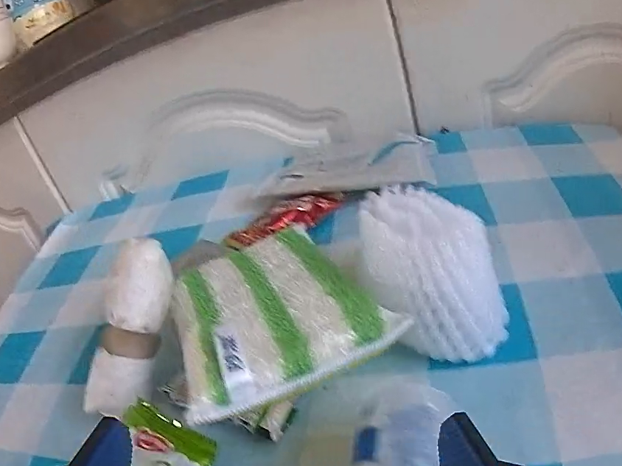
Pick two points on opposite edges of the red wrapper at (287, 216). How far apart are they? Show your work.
Actual span ≈ 8.6 cm
Edges: (233, 232), (343, 200)
Span in the image = sqrt((343 - 233)^2 + (232 - 200)^2) = 115 px
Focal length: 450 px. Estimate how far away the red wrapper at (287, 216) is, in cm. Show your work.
Depth = focal length * actual span / span in the image = 450 * 8.6 / 115 = 33.7 cm
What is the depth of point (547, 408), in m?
0.176
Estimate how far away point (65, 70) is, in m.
0.360
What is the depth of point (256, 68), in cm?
37.5
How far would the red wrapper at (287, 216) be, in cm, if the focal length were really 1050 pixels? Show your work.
Depth = focal length * actual span / span in the image = 1050 * 8.6 / 115 = 78.5 cm
